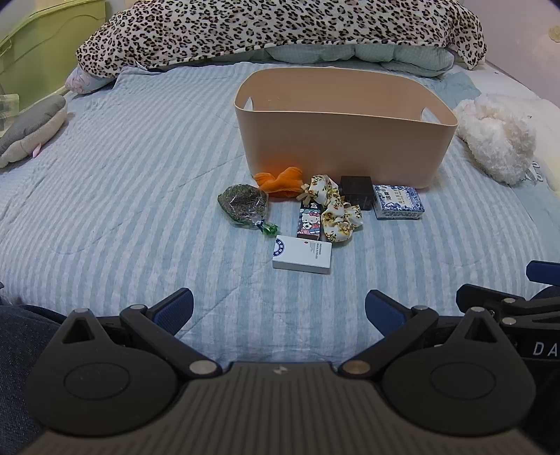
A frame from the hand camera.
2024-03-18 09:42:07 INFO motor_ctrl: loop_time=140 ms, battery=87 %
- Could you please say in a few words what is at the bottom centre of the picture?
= A black two-fingered gripper
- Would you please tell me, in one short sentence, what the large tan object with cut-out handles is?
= It is an open storage bin.
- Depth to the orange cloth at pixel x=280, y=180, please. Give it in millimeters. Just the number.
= 313
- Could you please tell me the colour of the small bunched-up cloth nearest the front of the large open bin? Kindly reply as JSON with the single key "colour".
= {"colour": "orange"}
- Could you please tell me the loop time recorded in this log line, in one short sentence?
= The recorded loop time is 140 ms.
